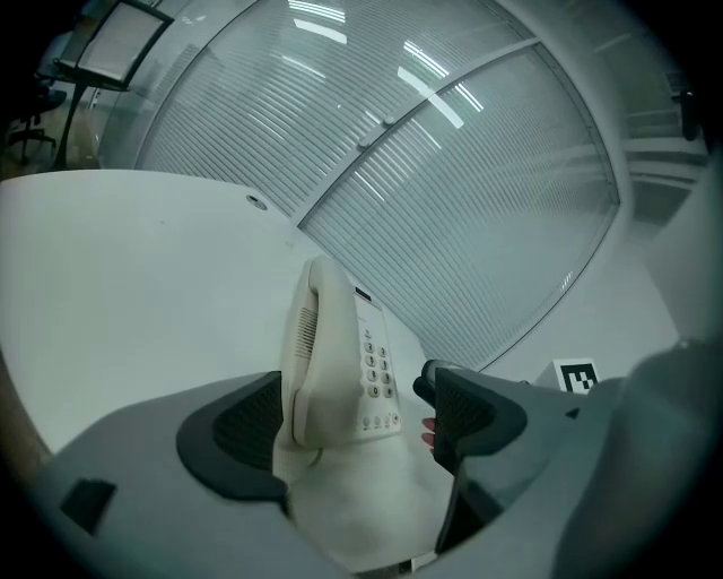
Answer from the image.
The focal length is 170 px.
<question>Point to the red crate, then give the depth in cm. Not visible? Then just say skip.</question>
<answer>skip</answer>
<question>What distance separates the spot at pixel (420, 400) from the spot at pixel (341, 140)? No need to be exact.</question>
<answer>Straight line: 73 centimeters.</answer>
<question>what depth is the spot at pixel (225, 222) at
No need to be exact.</question>
<answer>About 25 centimeters from the camera.</answer>
